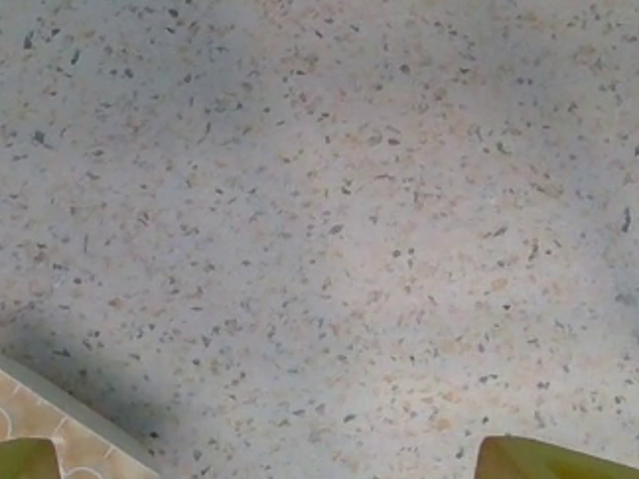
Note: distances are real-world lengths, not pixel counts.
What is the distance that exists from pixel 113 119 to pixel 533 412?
0.534ft

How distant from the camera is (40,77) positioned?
0.239m

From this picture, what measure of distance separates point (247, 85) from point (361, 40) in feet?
0.133

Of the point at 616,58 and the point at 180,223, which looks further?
the point at 616,58

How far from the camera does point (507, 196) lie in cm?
25.6

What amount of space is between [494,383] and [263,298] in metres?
0.078

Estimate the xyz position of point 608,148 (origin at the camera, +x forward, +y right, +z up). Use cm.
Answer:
(26.1, 9.5, 3.0)

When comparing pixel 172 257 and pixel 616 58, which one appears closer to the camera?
pixel 172 257

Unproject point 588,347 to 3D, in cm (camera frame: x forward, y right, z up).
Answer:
(25.7, 8.6, -3.4)

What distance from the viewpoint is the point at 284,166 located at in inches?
9.73

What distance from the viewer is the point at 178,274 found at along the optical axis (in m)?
0.242

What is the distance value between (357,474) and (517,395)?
0.056 metres

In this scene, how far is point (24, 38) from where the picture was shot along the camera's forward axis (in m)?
0.239

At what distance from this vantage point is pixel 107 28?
0.242 meters

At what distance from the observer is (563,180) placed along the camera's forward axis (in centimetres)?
25.8

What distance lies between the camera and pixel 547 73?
25.9 cm

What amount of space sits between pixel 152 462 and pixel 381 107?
0.130m

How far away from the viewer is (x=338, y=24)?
0.251 m

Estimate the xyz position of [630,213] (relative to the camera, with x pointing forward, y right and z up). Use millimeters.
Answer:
(261, 101, 9)

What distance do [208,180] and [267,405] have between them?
73 mm
